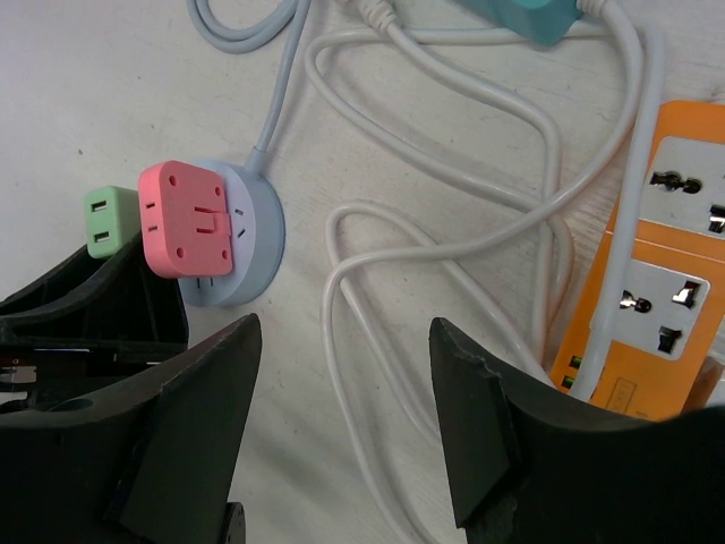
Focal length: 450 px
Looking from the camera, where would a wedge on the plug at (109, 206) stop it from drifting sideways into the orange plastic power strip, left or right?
right

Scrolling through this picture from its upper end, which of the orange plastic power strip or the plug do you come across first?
the plug

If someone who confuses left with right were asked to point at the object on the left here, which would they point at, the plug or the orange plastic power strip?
the orange plastic power strip

